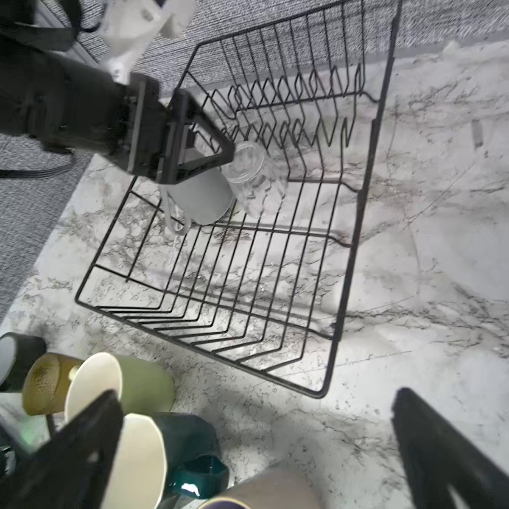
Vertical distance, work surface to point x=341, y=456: 0 centimetres
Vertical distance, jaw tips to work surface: 25 centimetres
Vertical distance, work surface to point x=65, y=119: 28 centimetres
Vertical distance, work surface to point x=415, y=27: 2 centimetres
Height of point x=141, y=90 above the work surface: 26 centimetres
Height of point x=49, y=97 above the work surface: 30 centimetres
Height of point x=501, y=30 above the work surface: 0 centimetres
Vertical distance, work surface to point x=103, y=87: 28 centimetres
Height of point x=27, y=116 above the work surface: 30 centimetres
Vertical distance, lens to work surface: 35 centimetres
